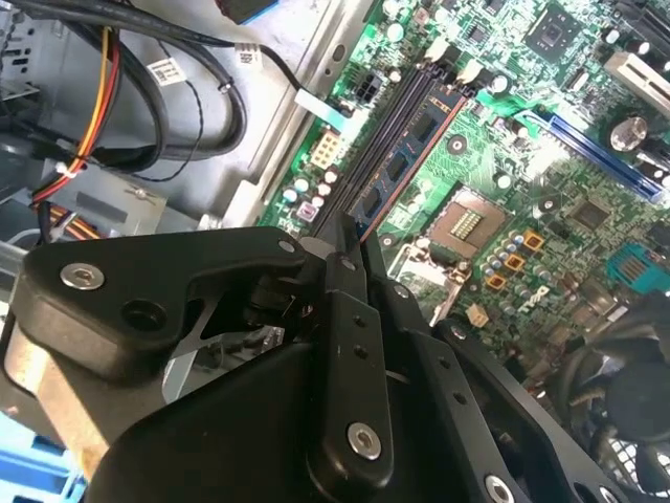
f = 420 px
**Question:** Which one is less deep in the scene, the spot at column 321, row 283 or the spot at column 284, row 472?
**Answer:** the spot at column 284, row 472

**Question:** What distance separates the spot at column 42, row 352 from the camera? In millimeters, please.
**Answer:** about 65 mm

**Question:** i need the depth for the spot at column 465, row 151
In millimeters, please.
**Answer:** about 246 mm

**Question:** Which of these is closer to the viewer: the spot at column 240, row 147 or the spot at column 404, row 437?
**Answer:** the spot at column 404, row 437

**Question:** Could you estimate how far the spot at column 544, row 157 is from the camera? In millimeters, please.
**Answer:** about 249 mm

